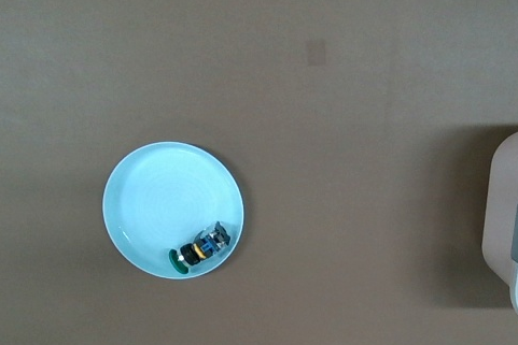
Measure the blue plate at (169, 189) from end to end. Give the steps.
True size ≈ 18.4 cm
Edges: (122, 160), (223, 260)
Apparent size = sqrt((223 - 122)^2 + (260 - 160)^2) = 142 px
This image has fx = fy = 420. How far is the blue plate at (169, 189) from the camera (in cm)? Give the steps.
Distance = focal length * true size / apparent size = 420 * 18.4 / 142 = 54.4 cm
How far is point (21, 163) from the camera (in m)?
0.550
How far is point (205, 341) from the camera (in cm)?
61.5
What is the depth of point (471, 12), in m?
0.499
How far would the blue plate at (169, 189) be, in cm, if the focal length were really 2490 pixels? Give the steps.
Distance = focal length * true size / apparent size = 2490 * 18.4 / 142 = 322.6 cm
